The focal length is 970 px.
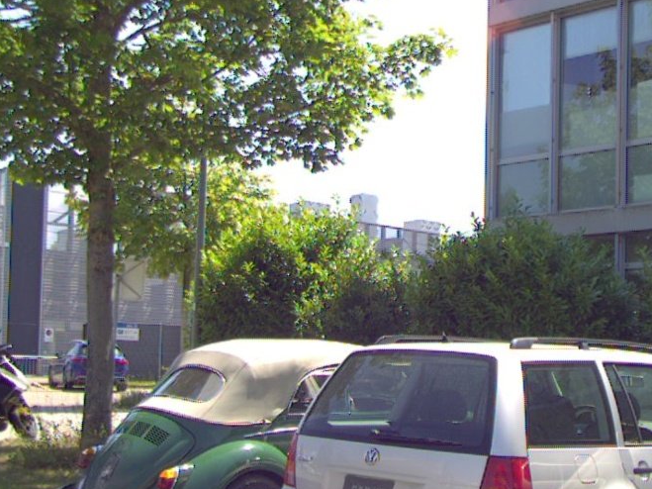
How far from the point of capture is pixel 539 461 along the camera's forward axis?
4.29m

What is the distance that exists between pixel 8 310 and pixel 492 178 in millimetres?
33058

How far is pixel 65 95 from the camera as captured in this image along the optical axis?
1124 centimetres

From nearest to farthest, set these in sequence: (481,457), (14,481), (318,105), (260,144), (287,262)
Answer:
1. (481,457)
2. (14,481)
3. (318,105)
4. (260,144)
5. (287,262)

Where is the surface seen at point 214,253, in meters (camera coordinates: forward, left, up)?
(15.06, 1.68, -0.15)

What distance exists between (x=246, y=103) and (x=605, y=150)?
7246 millimetres

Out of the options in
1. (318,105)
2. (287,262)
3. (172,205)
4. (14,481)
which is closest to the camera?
(14,481)

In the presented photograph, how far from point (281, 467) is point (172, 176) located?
16587 millimetres

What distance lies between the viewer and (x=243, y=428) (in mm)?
6372

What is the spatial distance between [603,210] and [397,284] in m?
3.69

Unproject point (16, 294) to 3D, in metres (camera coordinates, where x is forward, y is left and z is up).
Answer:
(44.98, 13.93, -2.23)

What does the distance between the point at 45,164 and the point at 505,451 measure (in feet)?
24.5

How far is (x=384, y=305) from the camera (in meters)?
13.9

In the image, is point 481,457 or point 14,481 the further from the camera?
point 14,481

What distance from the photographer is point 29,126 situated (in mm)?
11750

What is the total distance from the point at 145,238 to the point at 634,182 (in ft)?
33.0

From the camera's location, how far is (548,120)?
16.1 meters

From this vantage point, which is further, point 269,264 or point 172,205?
point 172,205

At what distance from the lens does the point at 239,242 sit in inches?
592

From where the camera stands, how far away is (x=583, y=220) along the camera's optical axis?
15.3 m

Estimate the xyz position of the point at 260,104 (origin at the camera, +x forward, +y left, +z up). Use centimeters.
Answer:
(1217, 78, 163)

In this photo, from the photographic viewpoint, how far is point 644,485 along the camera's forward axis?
16.2 ft

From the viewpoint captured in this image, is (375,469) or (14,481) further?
(14,481)
